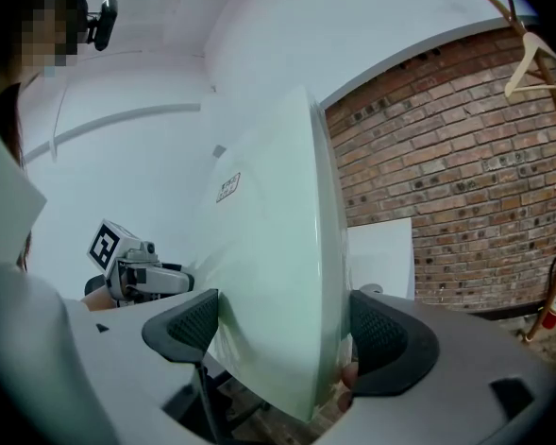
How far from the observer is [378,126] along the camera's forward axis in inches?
19.82

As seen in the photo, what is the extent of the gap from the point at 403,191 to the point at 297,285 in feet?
2.506

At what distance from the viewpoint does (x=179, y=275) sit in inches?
6.07

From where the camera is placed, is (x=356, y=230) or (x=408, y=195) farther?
(x=356, y=230)

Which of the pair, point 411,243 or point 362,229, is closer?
point 411,243

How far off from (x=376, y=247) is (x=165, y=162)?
1267mm

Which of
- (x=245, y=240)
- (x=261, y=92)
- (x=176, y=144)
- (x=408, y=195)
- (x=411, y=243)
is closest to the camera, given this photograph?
(x=245, y=240)

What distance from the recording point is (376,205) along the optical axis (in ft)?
2.146

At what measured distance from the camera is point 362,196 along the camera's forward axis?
0.692 m

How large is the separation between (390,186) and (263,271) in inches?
30.07

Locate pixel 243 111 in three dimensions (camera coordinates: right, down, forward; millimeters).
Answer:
(-258, -795, 859)

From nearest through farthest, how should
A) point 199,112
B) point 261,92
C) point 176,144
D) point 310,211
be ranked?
1. point 310,211
2. point 261,92
3. point 176,144
4. point 199,112

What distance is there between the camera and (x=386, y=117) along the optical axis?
457mm

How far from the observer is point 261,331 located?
0.226 feet

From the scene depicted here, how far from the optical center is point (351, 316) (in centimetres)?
7.1

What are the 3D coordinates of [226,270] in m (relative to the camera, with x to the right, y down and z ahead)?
(-0.039, 0.036, 0.102)

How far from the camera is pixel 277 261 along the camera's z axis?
0.247 feet

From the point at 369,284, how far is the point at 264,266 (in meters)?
0.388

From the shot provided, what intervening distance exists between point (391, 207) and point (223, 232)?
785mm

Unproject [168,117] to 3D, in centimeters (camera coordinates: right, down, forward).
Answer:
(-83.1, -77.8, 78.2)

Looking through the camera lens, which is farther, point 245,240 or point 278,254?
point 245,240

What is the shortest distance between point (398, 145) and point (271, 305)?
78.0 cm

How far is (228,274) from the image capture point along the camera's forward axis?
99 millimetres
